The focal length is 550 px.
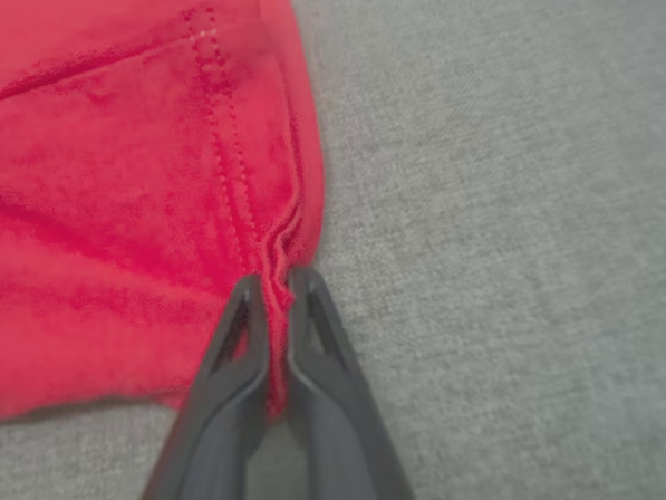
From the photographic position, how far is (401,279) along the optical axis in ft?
0.33

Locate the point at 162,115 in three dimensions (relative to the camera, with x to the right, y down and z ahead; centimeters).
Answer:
(-3.9, -3.1, 12.2)

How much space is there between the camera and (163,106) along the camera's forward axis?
123mm

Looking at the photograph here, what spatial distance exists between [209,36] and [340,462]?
103mm

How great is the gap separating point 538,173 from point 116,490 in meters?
0.10

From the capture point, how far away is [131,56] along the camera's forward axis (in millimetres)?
130

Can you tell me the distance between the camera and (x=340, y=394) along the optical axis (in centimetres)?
7.3

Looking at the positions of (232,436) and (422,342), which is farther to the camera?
(422,342)

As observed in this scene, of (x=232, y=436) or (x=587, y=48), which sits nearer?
(x=232, y=436)

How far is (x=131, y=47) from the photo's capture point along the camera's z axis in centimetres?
13.2

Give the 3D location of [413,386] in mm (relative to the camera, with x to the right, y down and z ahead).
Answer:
(13, 22, 93)

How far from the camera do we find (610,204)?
0.10 m

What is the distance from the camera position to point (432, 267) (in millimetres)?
102

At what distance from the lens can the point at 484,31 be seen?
13.0 cm

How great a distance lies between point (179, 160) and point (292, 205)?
0.096 feet

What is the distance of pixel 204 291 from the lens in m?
0.10

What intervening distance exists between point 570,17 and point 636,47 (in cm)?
1.6

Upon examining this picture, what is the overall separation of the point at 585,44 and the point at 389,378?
0.09 m

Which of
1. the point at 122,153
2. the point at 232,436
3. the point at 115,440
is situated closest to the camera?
the point at 232,436

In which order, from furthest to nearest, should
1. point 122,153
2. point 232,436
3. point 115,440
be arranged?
point 122,153 → point 115,440 → point 232,436

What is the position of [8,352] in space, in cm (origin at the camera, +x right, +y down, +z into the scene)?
(-6.3, 2.0, 10.0)

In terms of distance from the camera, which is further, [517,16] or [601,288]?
[517,16]
